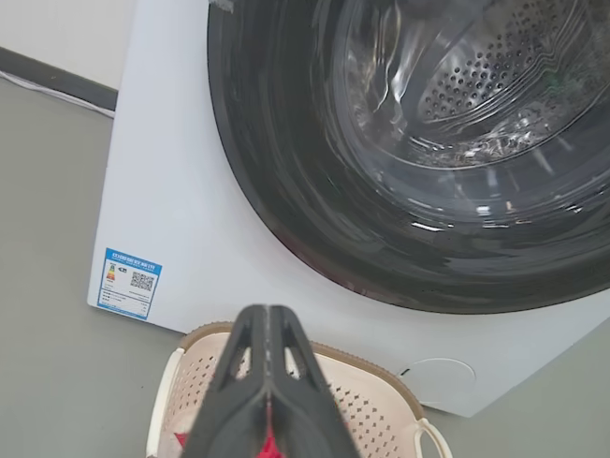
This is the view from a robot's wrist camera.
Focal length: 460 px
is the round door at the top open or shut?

it's shut

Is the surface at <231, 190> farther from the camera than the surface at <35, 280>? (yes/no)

no

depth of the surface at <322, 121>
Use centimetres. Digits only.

42.6

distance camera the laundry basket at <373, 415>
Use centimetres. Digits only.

56.1

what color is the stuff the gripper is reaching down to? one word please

red

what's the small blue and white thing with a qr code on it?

an energy label sticker

